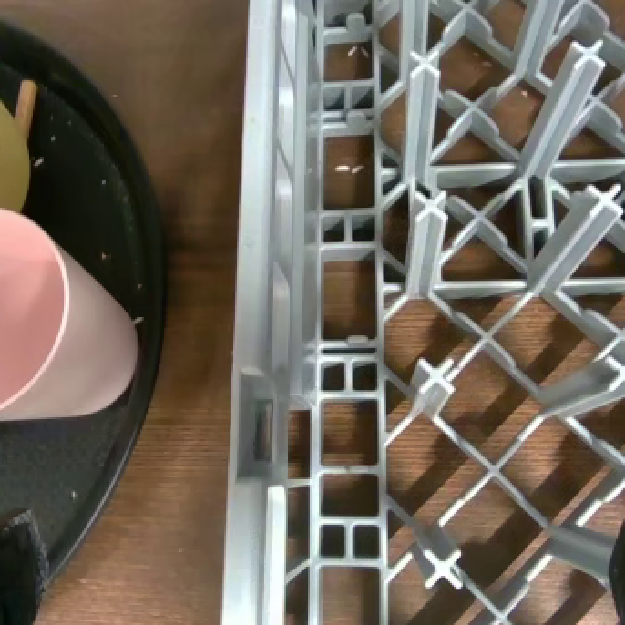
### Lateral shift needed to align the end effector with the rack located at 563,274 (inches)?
Close to 3.7 inches to the right.

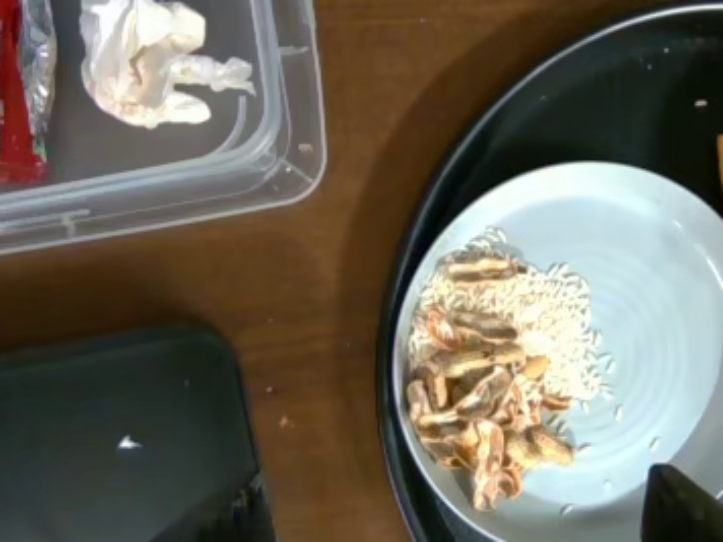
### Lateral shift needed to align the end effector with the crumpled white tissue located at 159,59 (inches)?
Close to 4.8 inches to the left.

